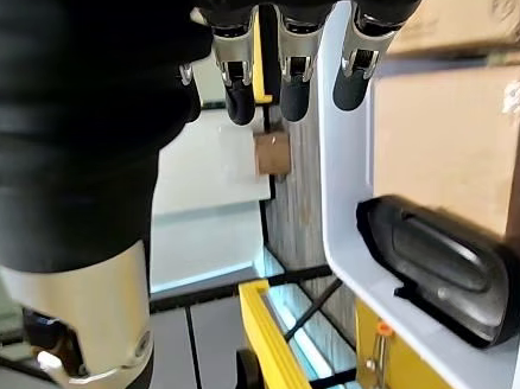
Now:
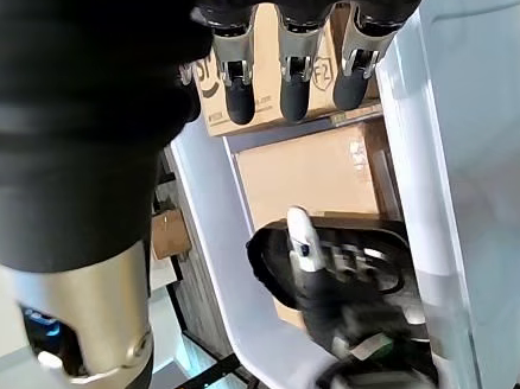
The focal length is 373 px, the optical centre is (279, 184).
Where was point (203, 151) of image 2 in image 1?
hidden
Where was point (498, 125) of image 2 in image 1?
out of view
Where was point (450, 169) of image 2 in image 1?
out of view
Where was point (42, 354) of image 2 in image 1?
on the gripper
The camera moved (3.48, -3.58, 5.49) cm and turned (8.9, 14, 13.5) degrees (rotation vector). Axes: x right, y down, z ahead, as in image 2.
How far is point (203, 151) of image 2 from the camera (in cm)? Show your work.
Same point in image 1: hidden, so can't triangulate
Depth ~ 52.6 cm
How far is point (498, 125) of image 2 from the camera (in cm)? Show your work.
Same point in image 1: out of view, so can't triangulate
Depth ~ 32.6 cm
